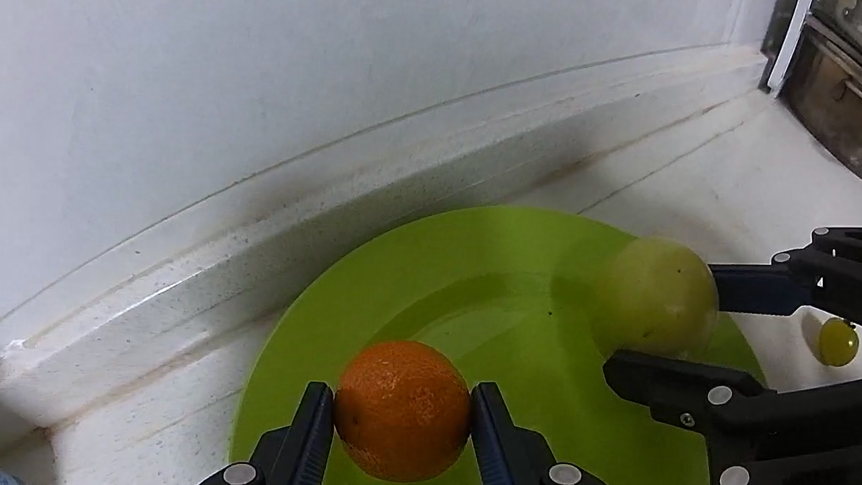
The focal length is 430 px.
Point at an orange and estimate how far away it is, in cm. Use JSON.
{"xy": [401, 408], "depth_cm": 10.4}
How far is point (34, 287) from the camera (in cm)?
12.3
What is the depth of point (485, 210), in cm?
19.5
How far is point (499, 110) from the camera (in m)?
0.192
